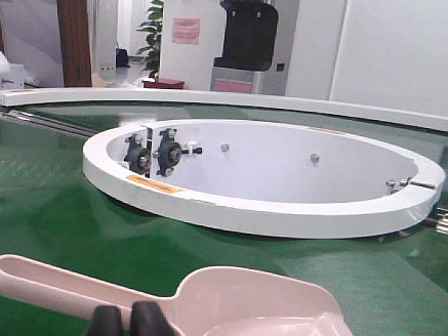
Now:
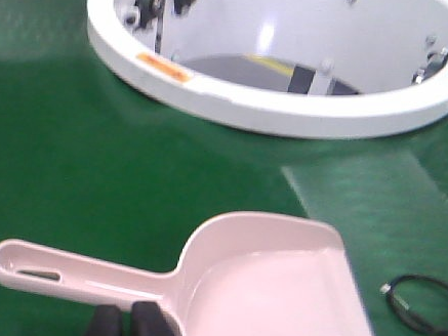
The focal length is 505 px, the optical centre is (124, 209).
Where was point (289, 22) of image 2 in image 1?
[263, 181]
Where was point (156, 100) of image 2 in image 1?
[147, 213]
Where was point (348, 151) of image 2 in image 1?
[331, 247]
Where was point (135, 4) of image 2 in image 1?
[125, 159]
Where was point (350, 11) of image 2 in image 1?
[315, 168]
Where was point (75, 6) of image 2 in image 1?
[73, 158]
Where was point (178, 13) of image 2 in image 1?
[163, 174]
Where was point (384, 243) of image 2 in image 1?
[382, 313]
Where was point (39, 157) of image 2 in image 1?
[36, 250]
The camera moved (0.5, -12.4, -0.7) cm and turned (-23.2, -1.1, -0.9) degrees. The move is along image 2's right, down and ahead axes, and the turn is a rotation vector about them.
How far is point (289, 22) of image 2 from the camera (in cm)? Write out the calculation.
Same point in image 1: (263, 181)
Lens distortion: small
Corrected for the turn = (263, 181) rotated by (23.2, 1.1, 0.9) degrees = (292, -40)
Shift in y = -40 − 22 = -62 px
Pixels from centre = -40 − 209 = -249 px
Depth = (focal length × move down − pixels from centre × move ahead) ÷ shift = (505 × (-12.4) − (-249) × (-0.7)) ÷ (-62) = (-6262 − 174.3) ÷ (-62) = -6436.3 ÷ (-62) = 103.8 cm
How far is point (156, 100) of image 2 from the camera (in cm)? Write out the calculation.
Same point in image 1: (147, 213)
Lens distortion: small
Corrected for the turn = (147, 213) rotated by (23.2, 1.1, 0.9) degrees = (161, -2)
Shift in y = -2 − 100 = -102 px
Pixels from centre = -2 − 209 = -211 px
Depth = (focal length × move down − pixels from centre × move ahead) ÷ shift = (505 × (-12.4) − (-211) × (-0.7)) ÷ (-102) = (-6262 − 147.7) ÷ (-102) = -6409.7 ÷ (-102) = 62.8 cm
